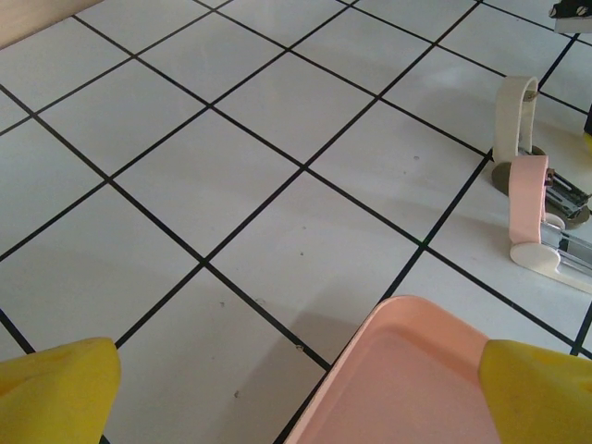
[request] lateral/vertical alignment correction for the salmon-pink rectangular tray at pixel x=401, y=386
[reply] right: 5.5 centimetres; down: 9.1 centimetres
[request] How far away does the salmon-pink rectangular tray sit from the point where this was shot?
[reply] 19.3 centimetres
